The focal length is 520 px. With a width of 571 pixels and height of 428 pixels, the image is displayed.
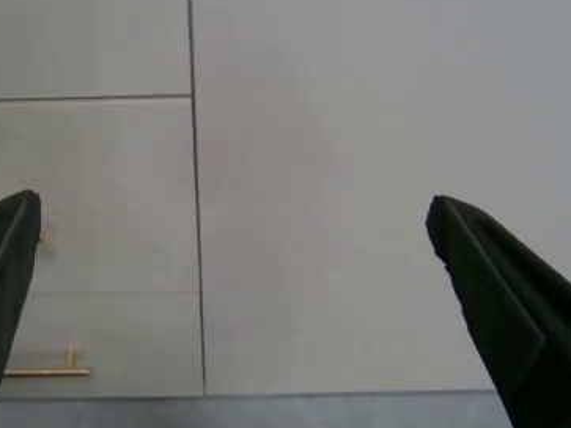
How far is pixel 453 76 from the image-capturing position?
396mm

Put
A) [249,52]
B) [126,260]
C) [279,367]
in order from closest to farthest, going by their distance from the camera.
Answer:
[249,52]
[126,260]
[279,367]

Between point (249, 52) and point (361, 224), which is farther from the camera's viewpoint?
point (361, 224)

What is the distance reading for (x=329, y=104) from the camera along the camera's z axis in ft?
1.308

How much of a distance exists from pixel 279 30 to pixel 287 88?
0.046 m

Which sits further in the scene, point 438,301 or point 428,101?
point 438,301

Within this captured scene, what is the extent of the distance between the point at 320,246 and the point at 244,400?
1.275 feet

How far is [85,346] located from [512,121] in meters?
0.506

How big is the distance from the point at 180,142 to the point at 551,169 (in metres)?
0.316

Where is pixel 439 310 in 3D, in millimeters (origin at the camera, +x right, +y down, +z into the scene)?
(173, 111, 622)

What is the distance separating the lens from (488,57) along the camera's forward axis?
1.275 ft

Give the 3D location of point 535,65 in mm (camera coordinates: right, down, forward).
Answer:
(175, -106, 398)

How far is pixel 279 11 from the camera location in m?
0.342

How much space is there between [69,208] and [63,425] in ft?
1.523

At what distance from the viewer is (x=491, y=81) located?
0.403 metres

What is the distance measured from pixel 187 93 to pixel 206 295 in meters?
0.250

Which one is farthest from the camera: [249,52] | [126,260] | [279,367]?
[279,367]

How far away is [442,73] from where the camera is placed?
39.3 cm

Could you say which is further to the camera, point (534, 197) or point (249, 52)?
point (534, 197)

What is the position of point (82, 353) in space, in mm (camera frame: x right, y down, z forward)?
(-253, 174, 605)

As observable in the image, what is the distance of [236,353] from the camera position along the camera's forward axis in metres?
0.644

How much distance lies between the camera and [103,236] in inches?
18.36

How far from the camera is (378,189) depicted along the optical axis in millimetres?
468
